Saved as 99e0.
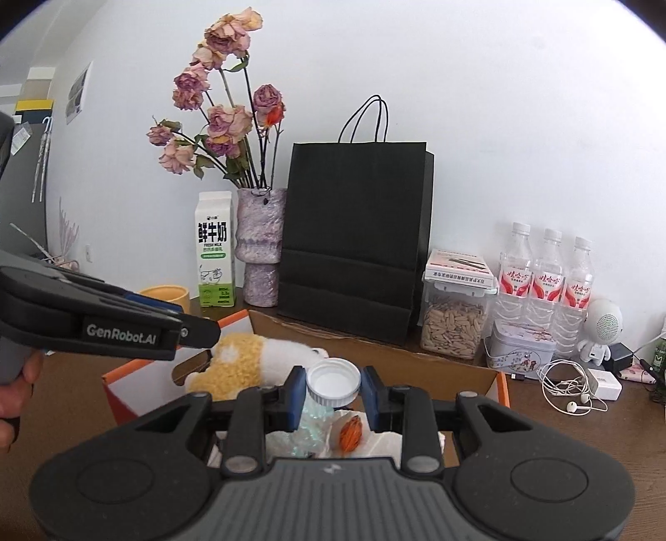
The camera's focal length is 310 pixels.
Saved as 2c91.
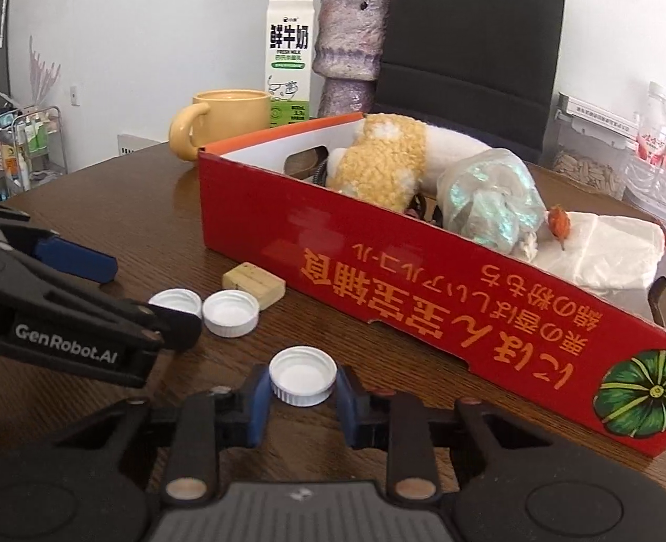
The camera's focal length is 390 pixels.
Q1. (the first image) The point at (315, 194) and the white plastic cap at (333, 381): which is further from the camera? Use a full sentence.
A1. In terms of distance to the camera, between the point at (315, 194) and the white plastic cap at (333, 381) the larger belongs to the point at (315, 194).

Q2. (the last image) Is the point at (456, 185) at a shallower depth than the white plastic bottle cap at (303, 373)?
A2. No

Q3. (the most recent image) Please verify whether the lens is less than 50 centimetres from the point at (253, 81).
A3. No

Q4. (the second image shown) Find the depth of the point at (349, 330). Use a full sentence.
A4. The camera sees the point at (349, 330) at a depth of 20.9 centimetres.

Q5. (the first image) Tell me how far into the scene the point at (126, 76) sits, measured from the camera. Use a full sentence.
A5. Looking through the camera, the point at (126, 76) is about 84.1 centimetres away.

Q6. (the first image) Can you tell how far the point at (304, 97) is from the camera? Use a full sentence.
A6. The z-distance from the camera to the point at (304, 97) is 57.3 centimetres.

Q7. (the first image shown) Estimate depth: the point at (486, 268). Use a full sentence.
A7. Looking through the camera, the point at (486, 268) is about 41.6 centimetres away.

